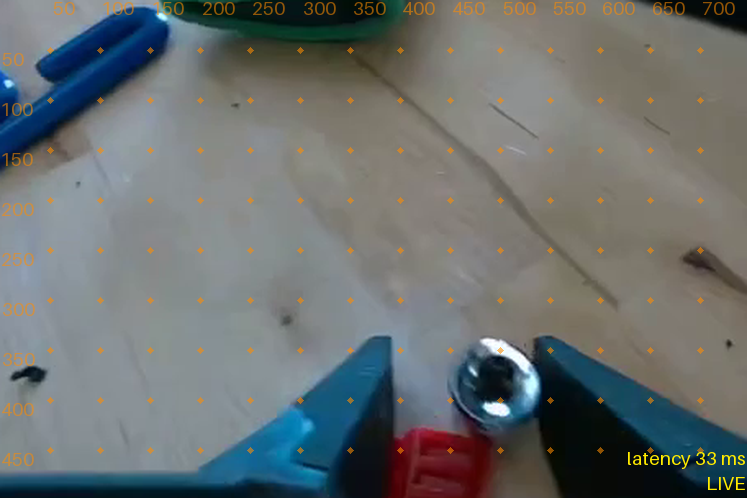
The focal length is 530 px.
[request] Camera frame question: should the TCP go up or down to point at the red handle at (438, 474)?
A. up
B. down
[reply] B
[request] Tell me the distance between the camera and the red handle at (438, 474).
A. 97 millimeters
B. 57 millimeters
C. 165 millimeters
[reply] A
